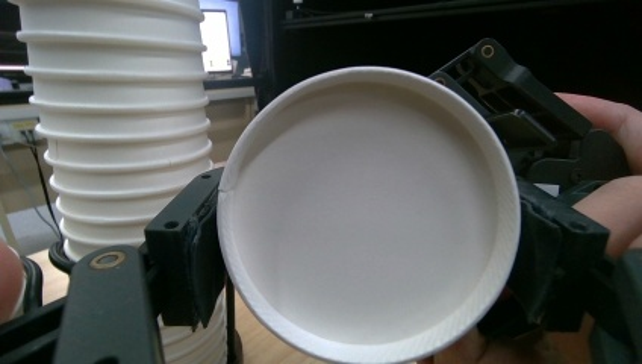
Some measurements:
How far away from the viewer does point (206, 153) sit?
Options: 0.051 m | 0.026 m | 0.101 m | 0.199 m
0.199 m
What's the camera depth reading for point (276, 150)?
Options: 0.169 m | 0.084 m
0.084 m
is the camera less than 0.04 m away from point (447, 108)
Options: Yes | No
No
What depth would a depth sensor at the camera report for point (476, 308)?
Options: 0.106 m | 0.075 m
0.075 m
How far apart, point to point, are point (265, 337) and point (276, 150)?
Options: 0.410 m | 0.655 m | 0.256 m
0.256 m
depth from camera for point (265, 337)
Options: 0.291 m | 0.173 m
0.291 m
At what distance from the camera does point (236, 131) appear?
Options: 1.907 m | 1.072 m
1.907 m
